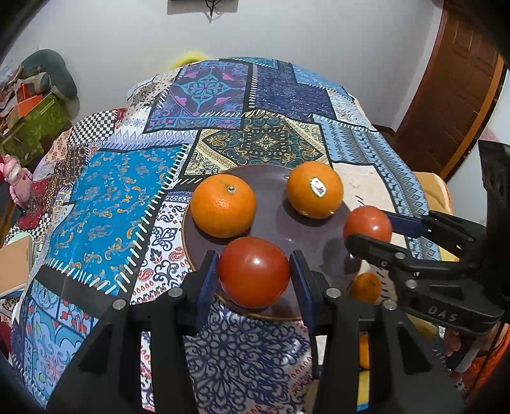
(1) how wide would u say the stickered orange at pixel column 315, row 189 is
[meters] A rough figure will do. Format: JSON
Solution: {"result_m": 0.06}
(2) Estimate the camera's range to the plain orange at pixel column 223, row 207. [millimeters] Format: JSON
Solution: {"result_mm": 170}
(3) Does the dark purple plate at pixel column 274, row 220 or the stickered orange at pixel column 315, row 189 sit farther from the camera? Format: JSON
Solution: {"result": "dark purple plate"}
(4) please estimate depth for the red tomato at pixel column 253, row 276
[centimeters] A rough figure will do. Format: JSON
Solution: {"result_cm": 10}
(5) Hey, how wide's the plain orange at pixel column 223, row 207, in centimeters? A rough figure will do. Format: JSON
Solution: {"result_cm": 6}
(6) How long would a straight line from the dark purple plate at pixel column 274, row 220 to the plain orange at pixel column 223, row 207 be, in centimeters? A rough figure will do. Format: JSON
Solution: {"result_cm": 7}
